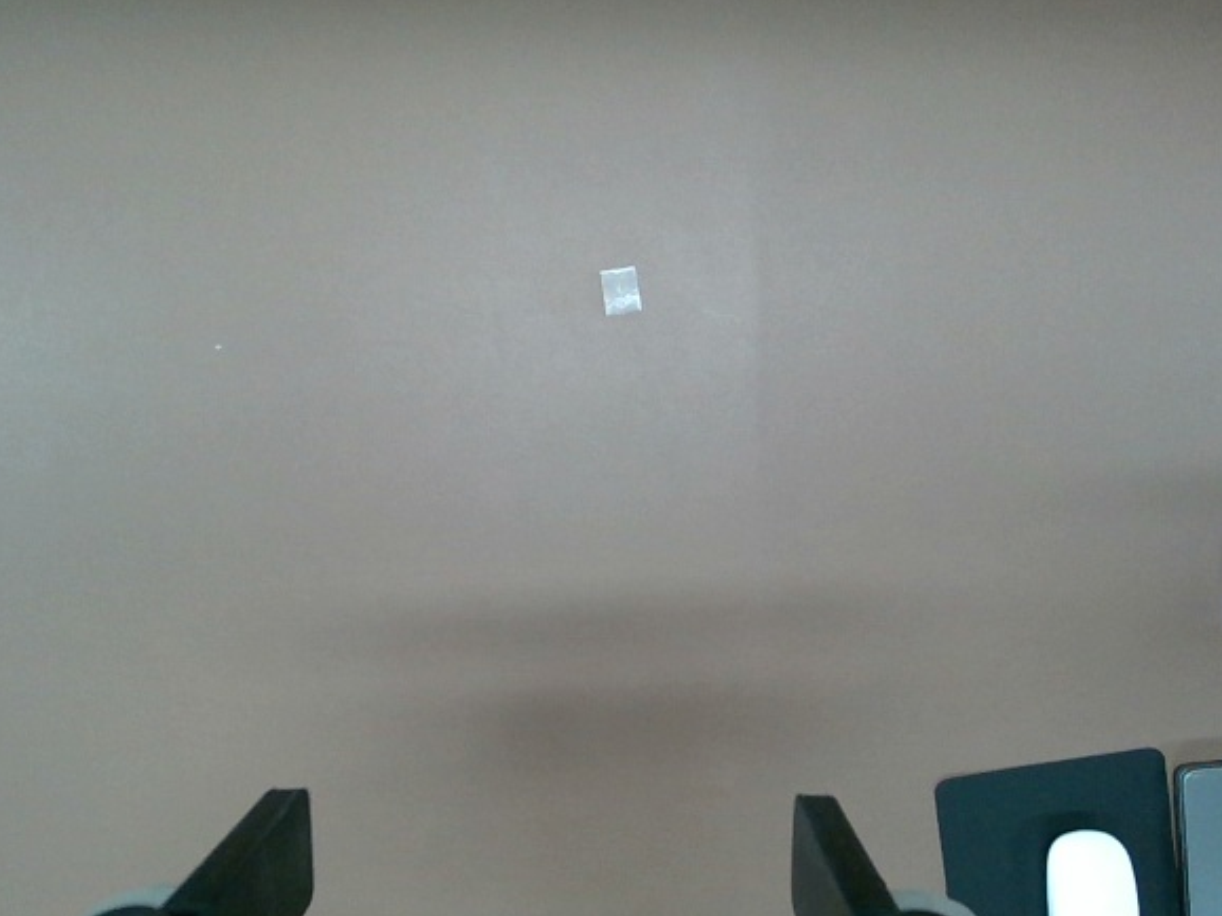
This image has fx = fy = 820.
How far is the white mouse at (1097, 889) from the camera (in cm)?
55.3
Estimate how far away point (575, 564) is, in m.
0.57
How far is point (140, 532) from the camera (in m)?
0.57
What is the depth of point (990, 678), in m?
0.57
